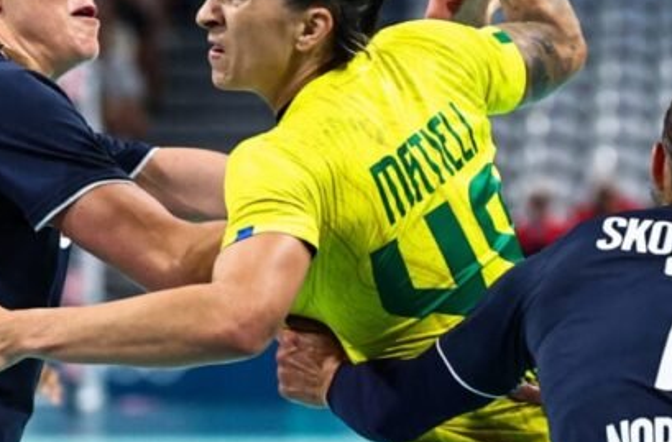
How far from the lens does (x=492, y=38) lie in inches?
296

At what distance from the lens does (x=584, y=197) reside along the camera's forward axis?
30.4 m

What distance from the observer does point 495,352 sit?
6060 mm

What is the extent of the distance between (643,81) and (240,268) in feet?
91.2

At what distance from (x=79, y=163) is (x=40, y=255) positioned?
33 centimetres

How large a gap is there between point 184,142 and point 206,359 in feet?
89.5

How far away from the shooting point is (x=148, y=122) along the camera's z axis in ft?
107

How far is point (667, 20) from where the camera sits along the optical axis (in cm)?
3482

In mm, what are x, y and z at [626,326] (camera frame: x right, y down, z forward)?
(428, 155, 5694)

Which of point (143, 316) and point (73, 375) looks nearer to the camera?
point (143, 316)

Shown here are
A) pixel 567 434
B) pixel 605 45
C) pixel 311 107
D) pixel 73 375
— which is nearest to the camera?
pixel 567 434

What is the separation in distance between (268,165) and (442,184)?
2.02ft

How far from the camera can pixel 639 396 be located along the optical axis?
559 centimetres

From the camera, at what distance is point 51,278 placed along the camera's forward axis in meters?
6.78

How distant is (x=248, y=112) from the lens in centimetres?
3379

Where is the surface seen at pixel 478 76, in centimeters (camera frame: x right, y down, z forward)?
(27, -28, 735)

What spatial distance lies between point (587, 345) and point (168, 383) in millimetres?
23909

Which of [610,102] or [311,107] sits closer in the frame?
[311,107]

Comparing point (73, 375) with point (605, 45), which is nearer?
point (73, 375)

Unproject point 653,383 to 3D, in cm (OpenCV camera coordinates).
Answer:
(46, 24, 560)

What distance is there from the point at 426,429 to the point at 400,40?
1131 mm

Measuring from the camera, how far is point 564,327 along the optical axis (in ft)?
19.0

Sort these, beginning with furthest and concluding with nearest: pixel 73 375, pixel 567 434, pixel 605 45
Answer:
pixel 605 45
pixel 73 375
pixel 567 434
